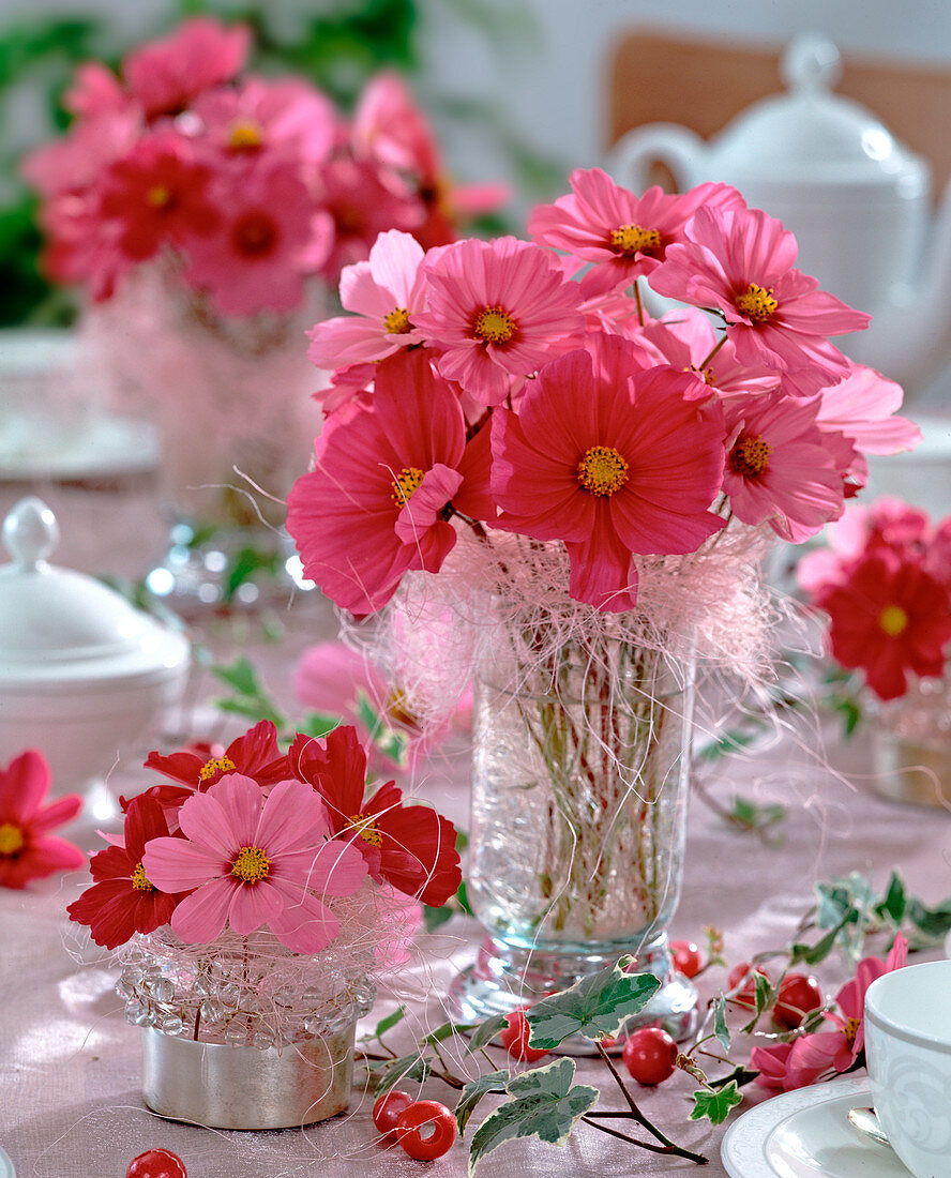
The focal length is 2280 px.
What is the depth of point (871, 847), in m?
0.88
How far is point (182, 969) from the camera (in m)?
0.65
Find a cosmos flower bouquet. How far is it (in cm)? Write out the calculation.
Location: (583, 510)
Edges: (524, 976), (618, 186)
Size in the image = sqrt((618 - 524)^2 + (976 - 186)^2) = 796 px
Physical size: about 23.5 cm
Depth = focal length * physical size / size in the image = 2280 * 23.5 / 796 = 67.3 cm
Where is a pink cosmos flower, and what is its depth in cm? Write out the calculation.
Location: (609, 466)
Edges: (590, 338), (629, 607)
Size in the image = sqrt((629 - 590)^2 + (607 - 338)^2) = 272 px
Physical size: about 7.7 cm
Depth = focal length * physical size / size in the image = 2280 * 7.7 / 272 = 64.5 cm
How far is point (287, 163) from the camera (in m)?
1.08
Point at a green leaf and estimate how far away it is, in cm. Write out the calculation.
Location: (590, 1006)
Edges: (529, 1033), (657, 978)
Size in the image = sqrt((657 - 529)^2 + (1033 - 978)^2) = 139 px
Physical size: about 3.9 cm
Depth = focal length * physical size / size in the image = 2280 * 3.9 / 139 = 64.0 cm
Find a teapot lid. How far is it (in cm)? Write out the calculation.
Location: (813, 132)
Edges: (738, 116), (926, 165)
Size in the image = sqrt((926 - 738)^2 + (165 - 116)^2) = 194 px
Physical size: about 10.0 cm
Depth = focal length * physical size / size in the image = 2280 * 10.0 / 194 = 117.5 cm
